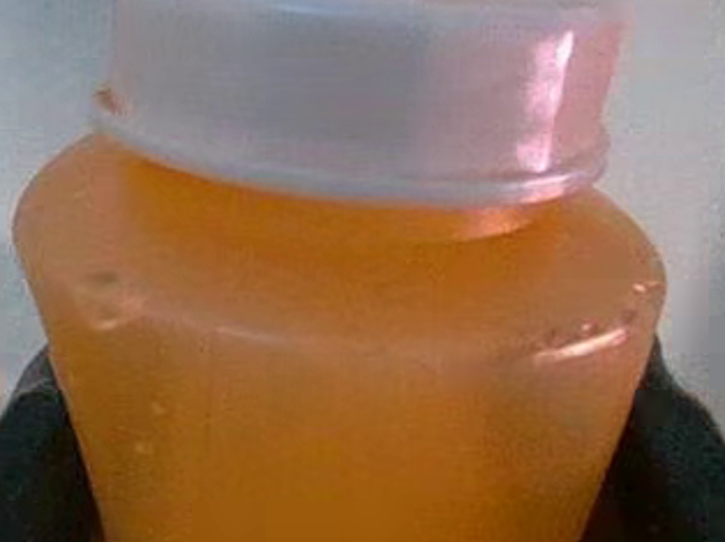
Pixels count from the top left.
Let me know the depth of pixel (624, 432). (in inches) approx. 2.7 in
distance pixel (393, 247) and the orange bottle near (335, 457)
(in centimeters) approx. 1.4 cm
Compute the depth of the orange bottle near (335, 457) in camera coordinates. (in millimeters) approx. 57 mm
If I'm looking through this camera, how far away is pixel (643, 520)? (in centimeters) approx. 6.6 cm
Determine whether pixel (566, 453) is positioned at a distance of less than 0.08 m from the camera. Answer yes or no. yes
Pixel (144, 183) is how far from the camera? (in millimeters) approx. 63 mm
